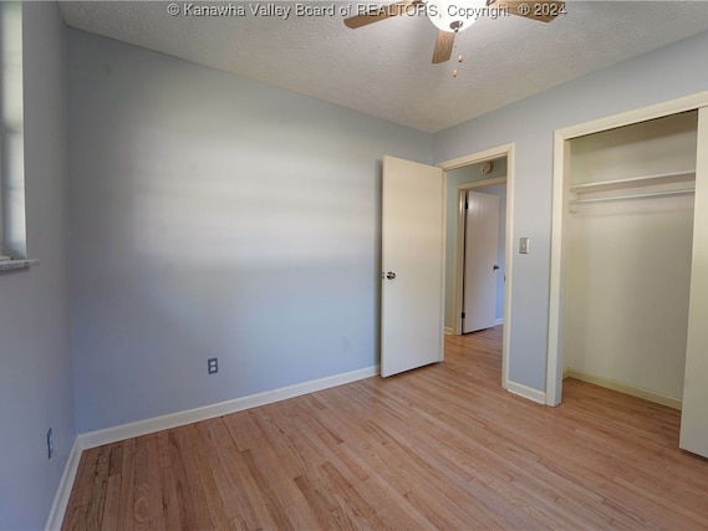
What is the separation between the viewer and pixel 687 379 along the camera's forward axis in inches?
67.7

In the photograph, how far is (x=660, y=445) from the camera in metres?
1.82

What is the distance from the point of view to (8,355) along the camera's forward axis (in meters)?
0.99

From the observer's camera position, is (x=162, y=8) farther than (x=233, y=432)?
No

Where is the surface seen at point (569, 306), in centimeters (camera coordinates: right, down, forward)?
(205, 39, 289)

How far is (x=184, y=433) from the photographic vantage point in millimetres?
2056

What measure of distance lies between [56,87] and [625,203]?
12.5 ft

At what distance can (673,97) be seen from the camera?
1.75 metres

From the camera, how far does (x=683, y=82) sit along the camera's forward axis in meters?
1.71

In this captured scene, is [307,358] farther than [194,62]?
Yes

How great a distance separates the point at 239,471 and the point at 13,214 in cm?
151

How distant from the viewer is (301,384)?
2.58 metres

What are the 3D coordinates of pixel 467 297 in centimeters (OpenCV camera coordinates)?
(158, 44, 428)

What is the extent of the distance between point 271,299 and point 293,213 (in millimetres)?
685

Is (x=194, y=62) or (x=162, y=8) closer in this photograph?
(x=162, y=8)

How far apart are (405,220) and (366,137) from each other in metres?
0.83

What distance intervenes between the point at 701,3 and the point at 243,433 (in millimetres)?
3418

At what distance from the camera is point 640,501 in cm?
142

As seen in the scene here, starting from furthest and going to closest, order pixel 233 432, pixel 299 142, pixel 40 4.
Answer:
pixel 299 142 → pixel 233 432 → pixel 40 4

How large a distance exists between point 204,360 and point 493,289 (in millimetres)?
3970

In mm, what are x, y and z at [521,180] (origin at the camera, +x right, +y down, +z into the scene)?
(1360, -684, 2475)

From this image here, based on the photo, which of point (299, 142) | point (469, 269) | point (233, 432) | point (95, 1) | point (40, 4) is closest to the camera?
point (40, 4)

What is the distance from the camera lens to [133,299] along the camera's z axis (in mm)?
1985
